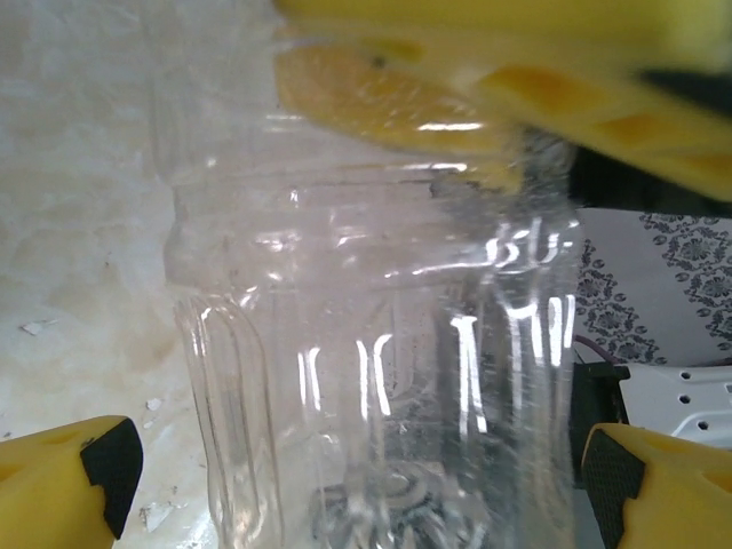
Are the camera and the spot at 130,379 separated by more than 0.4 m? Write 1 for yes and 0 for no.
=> 0
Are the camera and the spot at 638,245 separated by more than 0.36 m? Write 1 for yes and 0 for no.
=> 1
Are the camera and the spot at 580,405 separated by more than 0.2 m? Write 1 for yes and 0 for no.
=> 1
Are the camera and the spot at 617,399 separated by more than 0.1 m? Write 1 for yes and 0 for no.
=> 1
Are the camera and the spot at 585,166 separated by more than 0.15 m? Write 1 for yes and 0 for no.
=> 0
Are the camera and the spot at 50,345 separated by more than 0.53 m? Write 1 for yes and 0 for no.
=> 0
